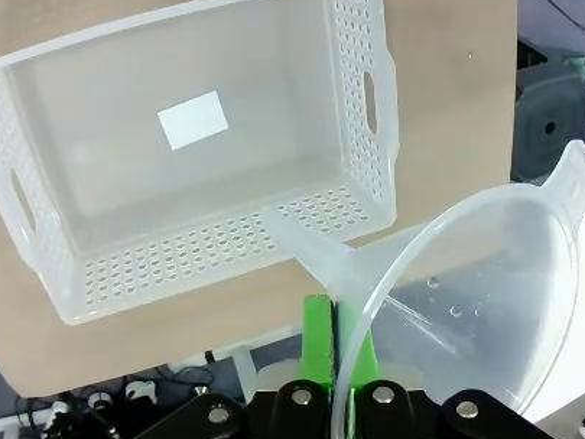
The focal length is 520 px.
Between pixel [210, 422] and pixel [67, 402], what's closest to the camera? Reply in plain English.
Pixel [210, 422] is closer to the camera.
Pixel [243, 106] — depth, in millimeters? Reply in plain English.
I'd say 426mm.
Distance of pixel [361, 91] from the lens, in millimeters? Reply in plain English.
Around 413mm.
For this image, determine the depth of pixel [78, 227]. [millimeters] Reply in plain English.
Somewhere near 432mm.
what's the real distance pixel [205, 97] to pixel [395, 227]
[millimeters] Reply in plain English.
They're about 241mm apart.
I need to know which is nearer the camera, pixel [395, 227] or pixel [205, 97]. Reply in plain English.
Closer: pixel [205, 97]
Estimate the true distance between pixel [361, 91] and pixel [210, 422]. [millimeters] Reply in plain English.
Looks like 353mm.
